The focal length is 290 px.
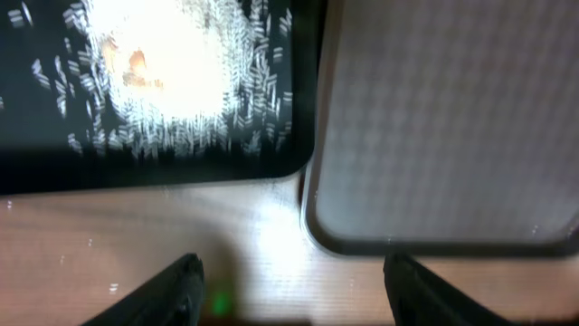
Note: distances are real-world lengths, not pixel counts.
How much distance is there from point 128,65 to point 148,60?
13 millimetres

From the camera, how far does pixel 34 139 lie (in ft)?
0.657

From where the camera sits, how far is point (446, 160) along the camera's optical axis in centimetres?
24.4

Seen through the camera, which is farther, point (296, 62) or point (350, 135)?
point (350, 135)

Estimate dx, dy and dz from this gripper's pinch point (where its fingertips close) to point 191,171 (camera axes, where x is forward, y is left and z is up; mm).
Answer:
(108, 69, 28)

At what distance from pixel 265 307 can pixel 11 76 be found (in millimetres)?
262

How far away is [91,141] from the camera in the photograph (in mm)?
205

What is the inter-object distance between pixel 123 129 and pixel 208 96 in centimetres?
6.4

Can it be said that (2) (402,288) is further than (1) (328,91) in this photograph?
No

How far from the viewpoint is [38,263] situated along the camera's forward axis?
0.235 metres

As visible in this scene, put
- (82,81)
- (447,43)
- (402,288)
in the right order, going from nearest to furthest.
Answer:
(402,288) < (82,81) < (447,43)

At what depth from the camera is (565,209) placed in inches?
10.89

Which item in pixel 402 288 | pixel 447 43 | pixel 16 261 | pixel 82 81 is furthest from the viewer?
pixel 16 261

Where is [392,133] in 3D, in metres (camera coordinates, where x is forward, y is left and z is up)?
(0.231, -0.079, 0.024)

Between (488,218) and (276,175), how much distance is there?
210 millimetres

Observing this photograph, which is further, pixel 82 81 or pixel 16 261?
pixel 16 261

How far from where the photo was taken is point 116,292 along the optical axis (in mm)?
253

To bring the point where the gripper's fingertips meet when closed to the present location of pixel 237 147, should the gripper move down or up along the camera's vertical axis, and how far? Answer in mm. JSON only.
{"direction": "up", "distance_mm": 46}

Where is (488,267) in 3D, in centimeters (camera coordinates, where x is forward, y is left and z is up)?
(29.0, -19.7, -10.4)

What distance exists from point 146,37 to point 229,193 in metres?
0.122

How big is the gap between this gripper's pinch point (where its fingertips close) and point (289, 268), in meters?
0.180

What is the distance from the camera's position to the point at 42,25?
0.585 feet

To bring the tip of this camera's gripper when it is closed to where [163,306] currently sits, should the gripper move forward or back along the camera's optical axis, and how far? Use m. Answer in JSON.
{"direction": "back", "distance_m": 0.025}

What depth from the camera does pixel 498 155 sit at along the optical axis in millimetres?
248

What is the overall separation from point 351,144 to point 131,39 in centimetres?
16.6

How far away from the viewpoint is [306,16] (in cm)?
18.6

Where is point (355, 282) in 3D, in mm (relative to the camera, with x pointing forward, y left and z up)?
(278, -60, -112)
